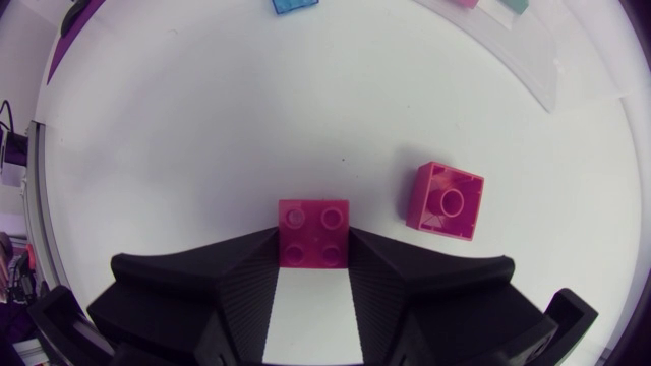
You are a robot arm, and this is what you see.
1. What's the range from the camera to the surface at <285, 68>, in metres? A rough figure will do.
Estimated at 0.13 m.
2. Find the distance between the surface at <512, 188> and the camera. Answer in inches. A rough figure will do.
Roughly 4 in.
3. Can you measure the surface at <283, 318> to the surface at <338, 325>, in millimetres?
Approximately 32 mm.
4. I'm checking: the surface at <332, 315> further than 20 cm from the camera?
no
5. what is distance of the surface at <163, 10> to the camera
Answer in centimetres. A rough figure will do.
It's 16 cm away.
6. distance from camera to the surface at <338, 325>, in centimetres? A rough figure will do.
Maybe 11 cm.
